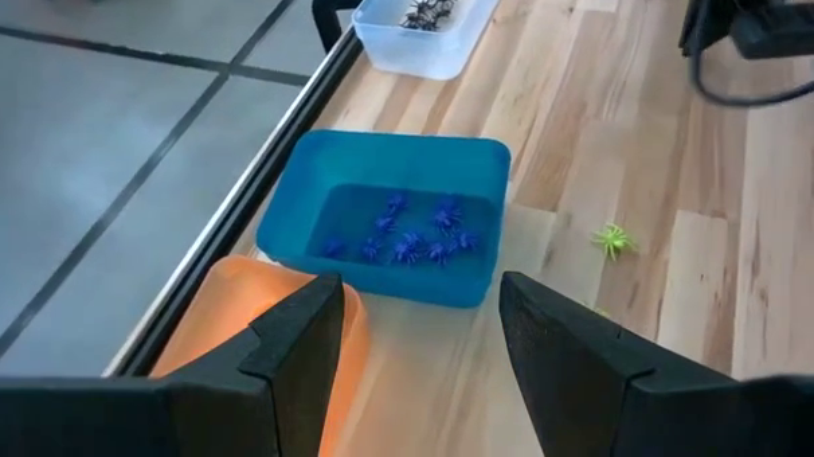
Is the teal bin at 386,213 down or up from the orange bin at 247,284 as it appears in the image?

up

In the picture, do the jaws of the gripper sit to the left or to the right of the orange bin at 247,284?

right

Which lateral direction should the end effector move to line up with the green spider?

right

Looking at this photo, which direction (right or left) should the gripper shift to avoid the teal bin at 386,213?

right

